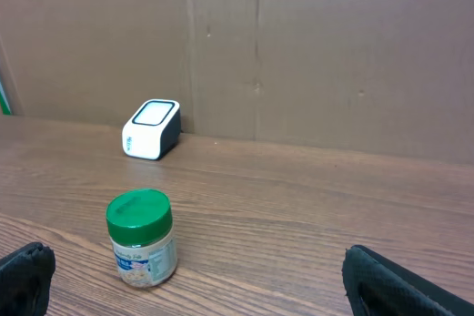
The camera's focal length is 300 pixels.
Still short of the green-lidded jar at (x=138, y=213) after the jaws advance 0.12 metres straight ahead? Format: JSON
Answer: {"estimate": true}
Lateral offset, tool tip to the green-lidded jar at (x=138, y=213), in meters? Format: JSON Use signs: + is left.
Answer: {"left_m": 0.066}
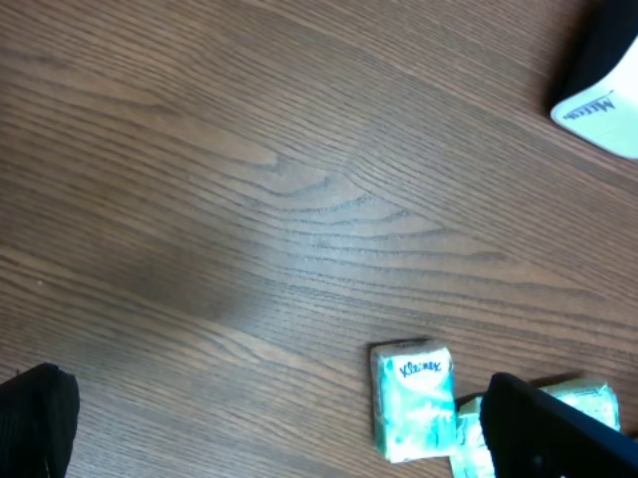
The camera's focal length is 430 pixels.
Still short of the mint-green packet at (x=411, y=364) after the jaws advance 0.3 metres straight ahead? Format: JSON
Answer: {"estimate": false}
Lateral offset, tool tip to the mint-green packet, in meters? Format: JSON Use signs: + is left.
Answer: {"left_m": -0.090}
